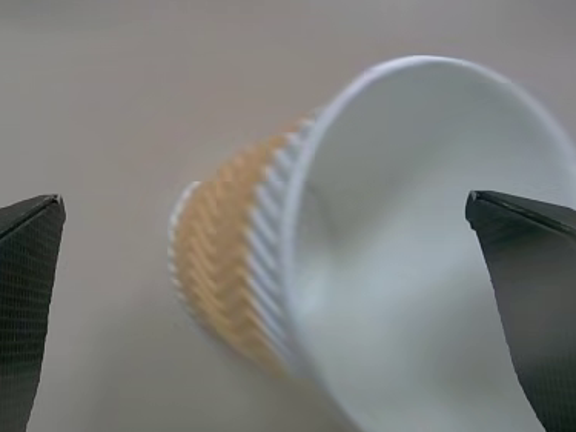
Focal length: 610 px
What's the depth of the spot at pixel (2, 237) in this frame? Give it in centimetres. 7.4 cm
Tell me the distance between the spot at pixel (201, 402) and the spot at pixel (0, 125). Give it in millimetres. 97 mm
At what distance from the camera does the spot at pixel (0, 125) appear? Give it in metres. 0.158 m
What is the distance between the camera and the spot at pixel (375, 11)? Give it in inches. 9.0 in
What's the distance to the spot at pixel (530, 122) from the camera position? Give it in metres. 0.131 m
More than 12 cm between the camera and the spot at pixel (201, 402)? Yes
